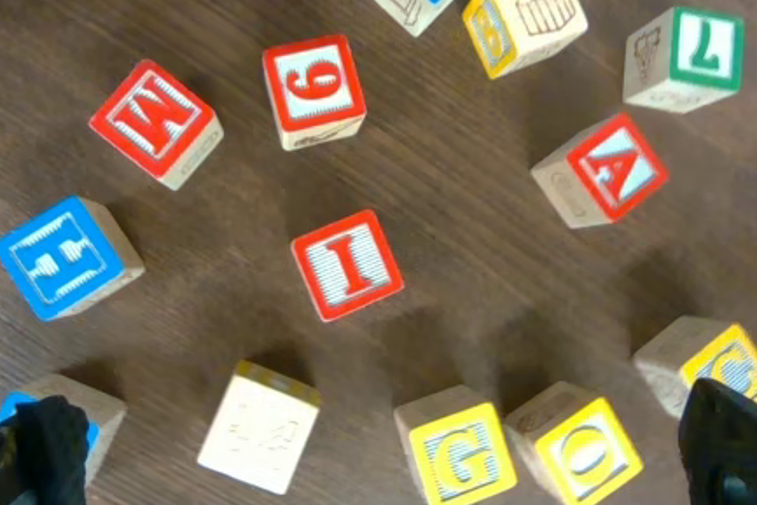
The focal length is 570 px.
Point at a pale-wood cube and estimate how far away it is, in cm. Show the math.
Location: (701, 348)
Opposite edges: (661, 401), (749, 341)
Size in pixels = sqrt((749 - 661)^2 + (401 - 341)^2) = 107 px
Real size: about 4.0 cm
Distance from the camera = focal length * real size / size in pixels = 570 * 4.0 / 107 = 21.3 cm
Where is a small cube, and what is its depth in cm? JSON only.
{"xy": [565, 430], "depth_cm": 19.5}
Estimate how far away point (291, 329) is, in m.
0.22
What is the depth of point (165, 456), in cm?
20.7
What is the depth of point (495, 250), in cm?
22.9
